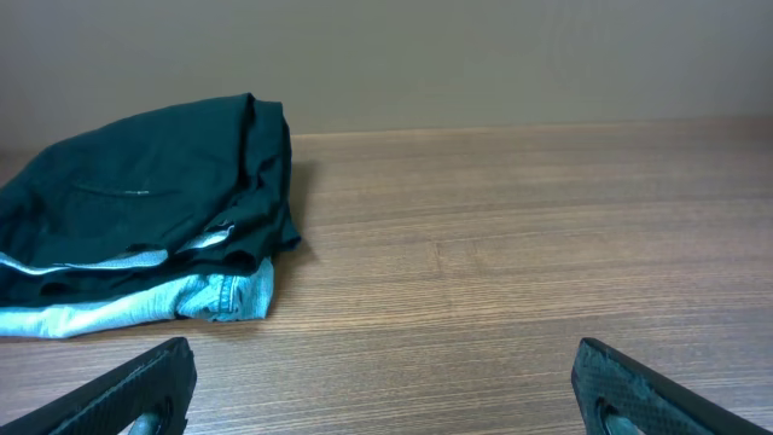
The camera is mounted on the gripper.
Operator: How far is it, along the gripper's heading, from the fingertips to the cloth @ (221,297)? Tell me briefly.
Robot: 16.3 cm along the approach axis.
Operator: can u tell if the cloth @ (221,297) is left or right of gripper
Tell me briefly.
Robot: Confirmed: left.
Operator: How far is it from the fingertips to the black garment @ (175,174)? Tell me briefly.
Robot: I estimate 36.6 cm.
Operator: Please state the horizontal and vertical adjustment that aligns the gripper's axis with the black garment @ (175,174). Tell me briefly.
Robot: It's 21.0 cm to the left and 5.9 cm down.
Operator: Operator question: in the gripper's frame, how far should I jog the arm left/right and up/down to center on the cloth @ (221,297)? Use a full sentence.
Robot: The gripper should go 12.3 cm to the left and 10.8 cm down.
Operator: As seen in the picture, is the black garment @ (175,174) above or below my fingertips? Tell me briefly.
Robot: In the picture, the black garment @ (175,174) is above the fingertips.
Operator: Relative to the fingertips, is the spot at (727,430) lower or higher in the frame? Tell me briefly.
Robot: The spot at (727,430) is lower in the frame.
